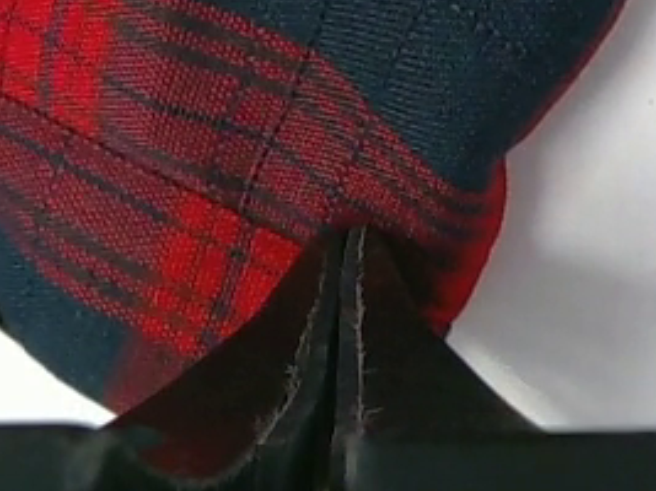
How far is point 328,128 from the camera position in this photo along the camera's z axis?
13.8 cm

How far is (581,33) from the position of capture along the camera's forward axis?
4.60 inches

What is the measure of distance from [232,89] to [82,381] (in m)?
0.071

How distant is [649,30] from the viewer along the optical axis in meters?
0.117

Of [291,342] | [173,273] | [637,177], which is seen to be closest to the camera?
[291,342]

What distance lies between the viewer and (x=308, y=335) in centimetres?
10.3

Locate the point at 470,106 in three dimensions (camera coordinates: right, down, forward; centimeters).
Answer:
(1.9, -1.8, 12.6)

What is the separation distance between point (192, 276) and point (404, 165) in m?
0.046

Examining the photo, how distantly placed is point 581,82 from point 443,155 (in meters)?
0.021

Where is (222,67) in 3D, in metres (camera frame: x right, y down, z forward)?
(-0.015, -0.026, 0.141)

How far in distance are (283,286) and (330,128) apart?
0.094 ft

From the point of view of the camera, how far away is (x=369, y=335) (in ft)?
0.333

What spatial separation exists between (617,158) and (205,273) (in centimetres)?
7.0

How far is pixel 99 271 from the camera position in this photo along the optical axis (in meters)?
0.170

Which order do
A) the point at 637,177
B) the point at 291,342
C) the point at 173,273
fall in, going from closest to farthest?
the point at 291,342
the point at 637,177
the point at 173,273

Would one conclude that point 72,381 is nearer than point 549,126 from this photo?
No

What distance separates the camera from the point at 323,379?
9.3cm

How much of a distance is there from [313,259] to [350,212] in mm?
15

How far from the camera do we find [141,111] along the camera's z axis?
15.1cm

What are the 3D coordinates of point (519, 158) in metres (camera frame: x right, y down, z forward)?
(0.027, -0.012, 0.133)

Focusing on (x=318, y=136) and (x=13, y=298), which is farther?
(x=13, y=298)

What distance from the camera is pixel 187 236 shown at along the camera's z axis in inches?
6.26
